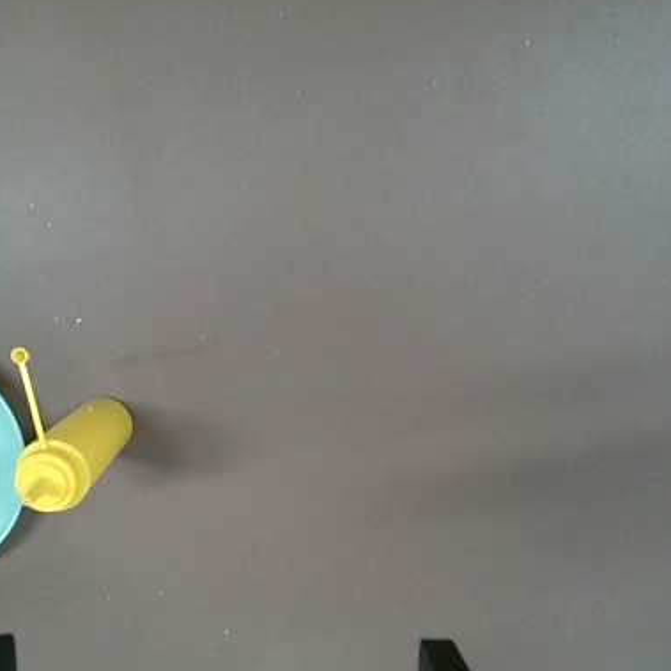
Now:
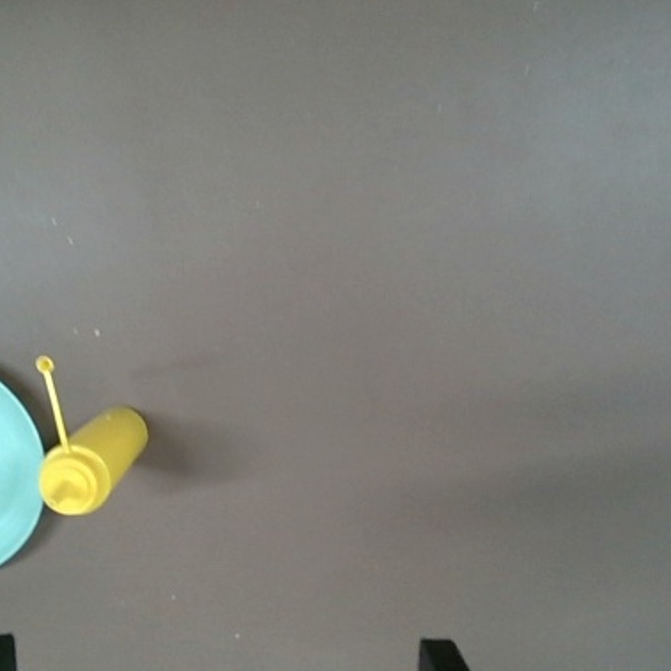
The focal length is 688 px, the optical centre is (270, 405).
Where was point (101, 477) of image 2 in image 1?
[80, 472]
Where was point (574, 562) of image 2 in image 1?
[572, 556]
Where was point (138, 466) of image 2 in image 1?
[123, 459]
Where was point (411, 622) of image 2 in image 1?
[406, 615]
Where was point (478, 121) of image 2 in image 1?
[476, 98]
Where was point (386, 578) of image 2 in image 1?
[379, 573]
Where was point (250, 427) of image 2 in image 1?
[238, 418]
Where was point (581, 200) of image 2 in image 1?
[583, 182]
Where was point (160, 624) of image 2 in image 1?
[147, 620]
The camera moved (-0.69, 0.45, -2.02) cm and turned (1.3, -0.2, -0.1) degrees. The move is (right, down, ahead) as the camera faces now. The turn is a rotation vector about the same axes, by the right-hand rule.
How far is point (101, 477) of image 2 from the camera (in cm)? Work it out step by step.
Match in image 1: (80, 472)
Lens distortion: small
With the camera's turn undone = (80, 472) rotated by (-1.3, 0.2, 0.1) degrees = (82, 487)
Disparity in x = 82 - 101 = -19 px
Pixels from centre = 82 - 270 = -188 px
Depth = (focal length * move right - pixels from centre * move ahead) / disparity = (688 * (-0.69) - (-188) * (-2.02)) / (-19) = (-474.72 - 379.76) / (-19) = -854.48 / (-19) = 45.0 cm
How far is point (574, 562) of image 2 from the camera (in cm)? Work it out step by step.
Match in image 1: (572, 556)
Lens distortion: small
With the camera's turn undone = (572, 556) rotated by (-1.3, 0.2, 0.1) degrees = (576, 573)
Disparity in y = 573 - 562 = 11 px
Pixels from centre = 573 - 405 = 168 px
Depth = (focal length * move down - pixels from centre * move ahead) / disparity = (688 * 0.45 - 168 * (-2.02)) / 11 = (309.6 - (-339.36)) / 11 = 648.96 / 11 = 59.0 cm
